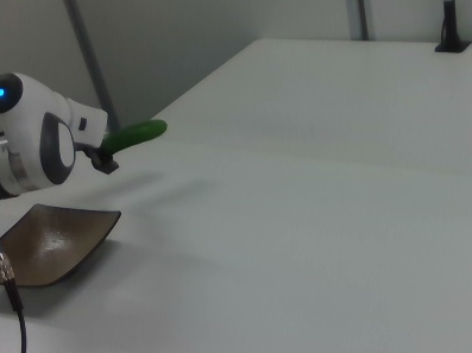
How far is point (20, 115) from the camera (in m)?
1.085
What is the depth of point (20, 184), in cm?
111.6
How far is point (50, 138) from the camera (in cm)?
111.0
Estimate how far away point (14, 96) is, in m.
1.081
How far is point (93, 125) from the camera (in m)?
1.219
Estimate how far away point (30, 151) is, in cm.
109.5
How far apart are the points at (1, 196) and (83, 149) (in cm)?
20.3
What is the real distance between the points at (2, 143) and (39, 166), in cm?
7.5
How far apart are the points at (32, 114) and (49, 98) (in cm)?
5.5
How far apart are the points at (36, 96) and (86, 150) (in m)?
0.218
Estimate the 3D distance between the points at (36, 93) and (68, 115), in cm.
9.8
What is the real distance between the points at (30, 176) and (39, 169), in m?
0.020
